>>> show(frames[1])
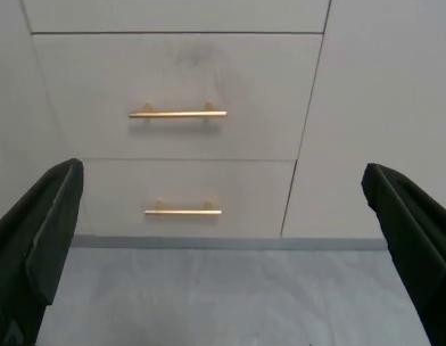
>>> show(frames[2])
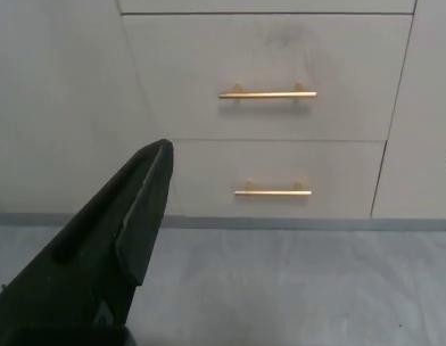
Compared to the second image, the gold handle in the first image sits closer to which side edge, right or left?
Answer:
left
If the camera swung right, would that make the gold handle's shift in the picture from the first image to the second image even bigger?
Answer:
no
